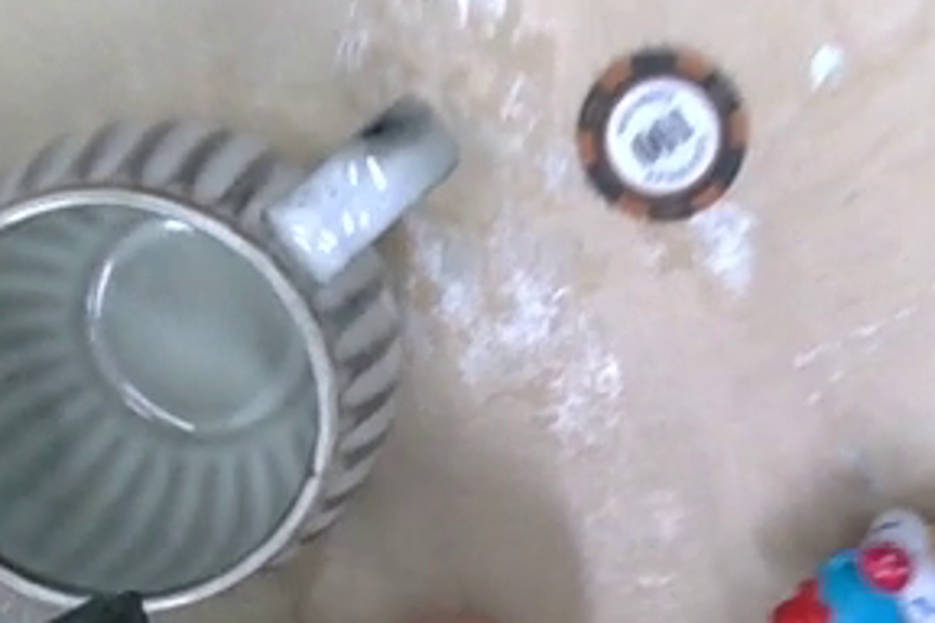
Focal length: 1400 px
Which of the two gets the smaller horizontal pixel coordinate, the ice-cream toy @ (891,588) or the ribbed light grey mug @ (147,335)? the ribbed light grey mug
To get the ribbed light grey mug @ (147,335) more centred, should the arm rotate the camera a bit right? no
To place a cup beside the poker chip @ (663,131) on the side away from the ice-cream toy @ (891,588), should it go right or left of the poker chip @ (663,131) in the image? left
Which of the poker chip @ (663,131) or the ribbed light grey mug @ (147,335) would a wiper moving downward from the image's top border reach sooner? the poker chip
